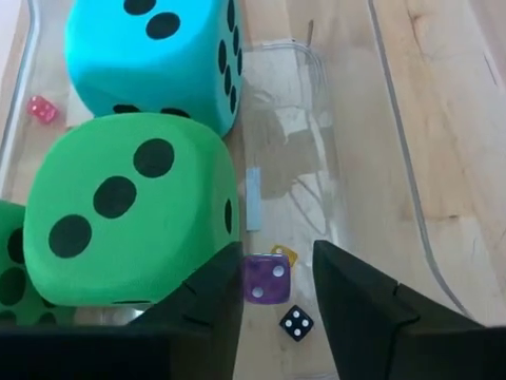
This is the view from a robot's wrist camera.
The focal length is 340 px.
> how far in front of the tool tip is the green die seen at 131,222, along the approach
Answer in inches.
I'd say 0.7 in.
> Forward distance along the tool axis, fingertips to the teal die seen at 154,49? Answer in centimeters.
The teal die seen at 154,49: 7.3 cm.
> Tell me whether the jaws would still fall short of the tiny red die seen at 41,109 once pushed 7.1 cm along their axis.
Yes.
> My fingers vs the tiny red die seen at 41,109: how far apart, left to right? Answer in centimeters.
Just about 16.4 cm to the left.
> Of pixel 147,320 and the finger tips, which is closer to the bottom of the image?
Pixel 147,320 is closer to the bottom edge than the finger tips.
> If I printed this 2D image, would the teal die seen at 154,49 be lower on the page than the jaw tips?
No.
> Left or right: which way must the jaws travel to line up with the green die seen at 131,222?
Left for the green die seen at 131,222.
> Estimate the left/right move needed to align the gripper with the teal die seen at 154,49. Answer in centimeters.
5.4 cm to the left to line up with the teal die seen at 154,49.
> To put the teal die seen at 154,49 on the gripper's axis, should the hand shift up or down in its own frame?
To aim directly at the teal die seen at 154,49, the end effector must shift, in its own frame, up.
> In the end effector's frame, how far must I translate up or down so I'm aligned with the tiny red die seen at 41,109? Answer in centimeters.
The gripper's vertical error to the tiny red die seen at 41,109, expressed in its own frame, is 2.8 cm up.
